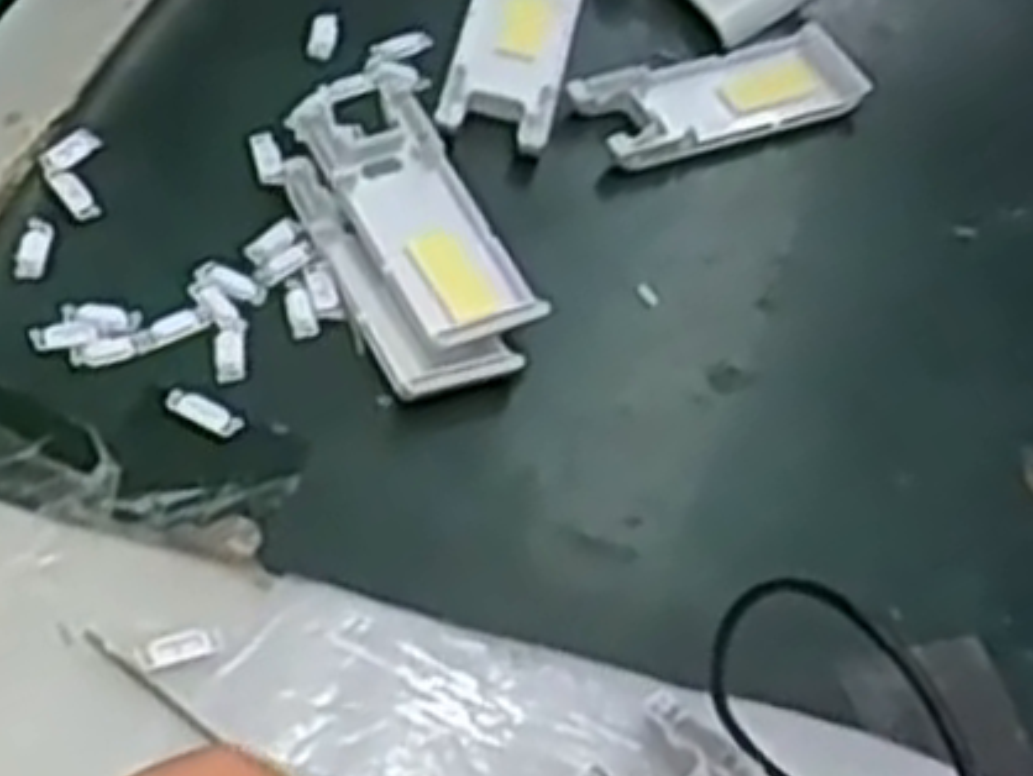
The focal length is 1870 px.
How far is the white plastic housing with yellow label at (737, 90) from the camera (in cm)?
66.8
